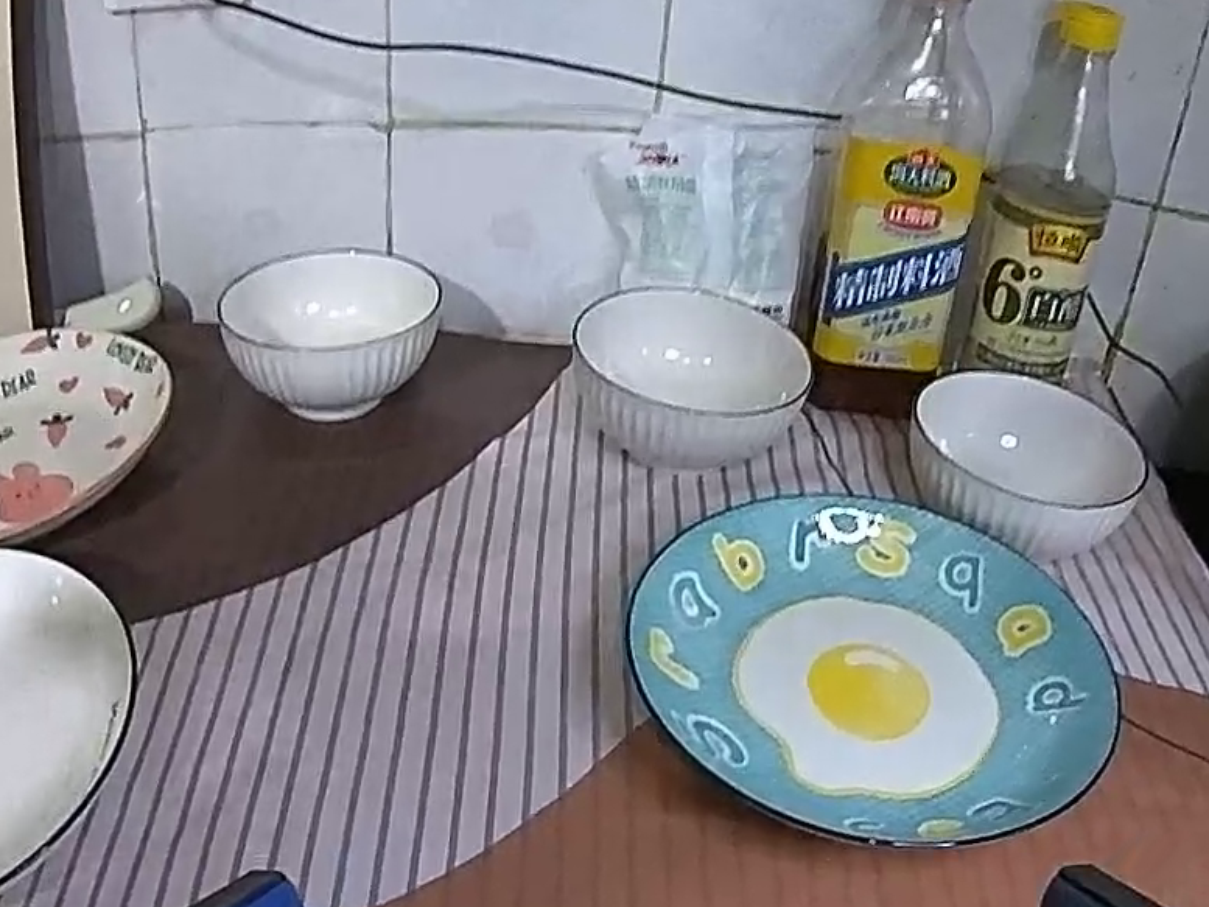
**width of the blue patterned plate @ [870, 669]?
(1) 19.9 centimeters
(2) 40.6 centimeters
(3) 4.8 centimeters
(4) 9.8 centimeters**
(1)

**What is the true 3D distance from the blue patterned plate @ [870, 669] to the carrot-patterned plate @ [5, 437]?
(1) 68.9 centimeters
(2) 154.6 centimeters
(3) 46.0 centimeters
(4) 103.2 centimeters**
(3)

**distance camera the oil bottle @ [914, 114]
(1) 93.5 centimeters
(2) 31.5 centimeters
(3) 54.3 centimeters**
(3)

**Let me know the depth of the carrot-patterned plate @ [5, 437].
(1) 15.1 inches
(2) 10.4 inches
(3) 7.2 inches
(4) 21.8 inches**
(4)

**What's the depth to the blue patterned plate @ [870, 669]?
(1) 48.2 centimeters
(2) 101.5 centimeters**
(1)

